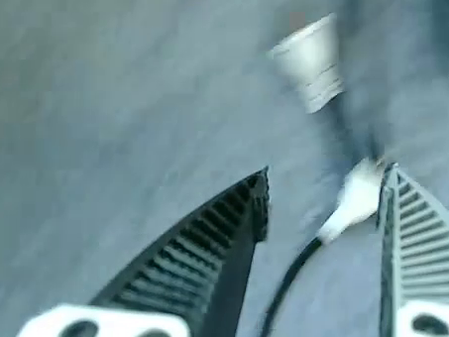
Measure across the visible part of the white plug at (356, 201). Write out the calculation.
Real size: about 4.8 cm
Edge pixels: (340, 234), (377, 161)
Size in the image = sqrt((377 - 340)^2 + (234 - 161)^2) = 82 px
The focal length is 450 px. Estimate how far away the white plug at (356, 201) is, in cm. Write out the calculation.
Depth = focal length * real size / size in the image = 450 * 4.8 / 82 = 26.3 cm
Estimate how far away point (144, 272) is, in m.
0.091
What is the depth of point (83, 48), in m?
0.276
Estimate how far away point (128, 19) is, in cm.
27.0
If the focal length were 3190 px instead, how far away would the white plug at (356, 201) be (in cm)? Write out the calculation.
Depth = focal length * real size / size in the image = 3190 * 4.8 / 82 = 186.7 cm
